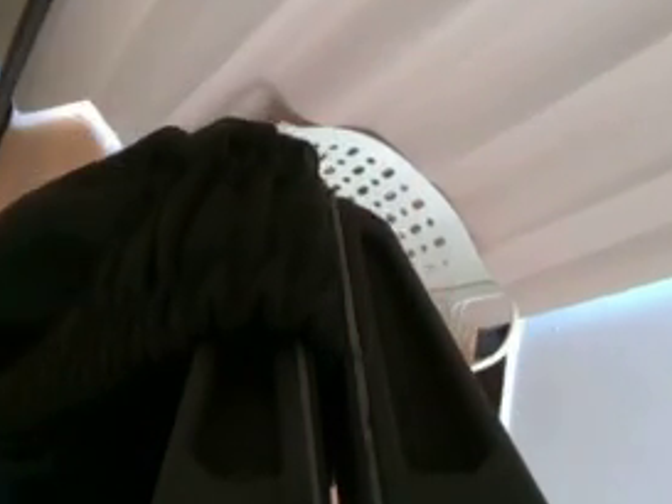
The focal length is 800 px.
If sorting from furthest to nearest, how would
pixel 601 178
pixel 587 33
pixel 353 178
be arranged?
1. pixel 353 178
2. pixel 601 178
3. pixel 587 33

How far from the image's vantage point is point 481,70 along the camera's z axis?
3.354 feet

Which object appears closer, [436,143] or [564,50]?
[564,50]

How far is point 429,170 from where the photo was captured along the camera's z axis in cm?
126.6

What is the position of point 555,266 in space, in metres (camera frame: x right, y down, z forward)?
(0.364, 0.025, 1.408)

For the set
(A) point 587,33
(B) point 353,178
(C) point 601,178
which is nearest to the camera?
(A) point 587,33

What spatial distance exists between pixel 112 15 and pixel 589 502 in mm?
1030

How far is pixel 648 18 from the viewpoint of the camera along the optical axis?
34.60 inches

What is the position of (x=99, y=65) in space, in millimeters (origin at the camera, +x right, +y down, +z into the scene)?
(-370, -292, 1226)

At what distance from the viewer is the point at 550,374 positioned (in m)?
1.490

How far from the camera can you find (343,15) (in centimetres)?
101.9

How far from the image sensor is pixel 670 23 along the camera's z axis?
2.885 feet

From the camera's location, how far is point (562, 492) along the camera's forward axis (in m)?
1.359

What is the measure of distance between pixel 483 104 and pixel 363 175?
0.291 meters

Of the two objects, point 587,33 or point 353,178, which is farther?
point 353,178

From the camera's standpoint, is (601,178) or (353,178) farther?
(353,178)

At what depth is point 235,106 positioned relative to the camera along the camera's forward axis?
1.235 m

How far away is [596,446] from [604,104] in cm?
59.4

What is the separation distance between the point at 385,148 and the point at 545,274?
39.3cm

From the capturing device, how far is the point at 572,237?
1.301 meters

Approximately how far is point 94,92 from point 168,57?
233 millimetres

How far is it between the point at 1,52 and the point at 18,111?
0.112 meters

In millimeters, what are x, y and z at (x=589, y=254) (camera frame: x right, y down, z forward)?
(403, 4, 1351)
